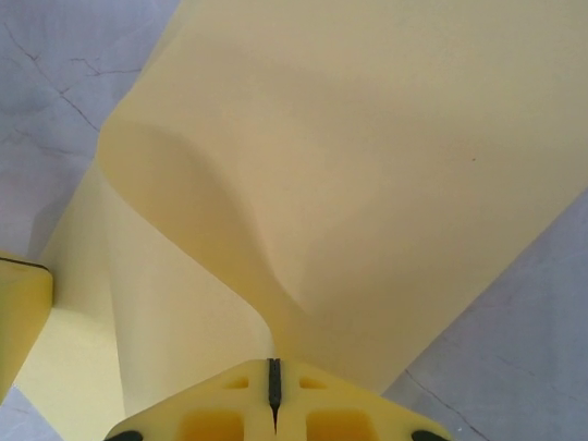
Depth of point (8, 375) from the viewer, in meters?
It's 0.10 m away.
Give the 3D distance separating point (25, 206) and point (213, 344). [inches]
I'd say 3 in.
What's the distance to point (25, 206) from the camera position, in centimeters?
13 cm or so.
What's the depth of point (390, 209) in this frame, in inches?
4 in or so.
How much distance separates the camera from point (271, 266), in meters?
0.10 m.
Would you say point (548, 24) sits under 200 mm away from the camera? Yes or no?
yes
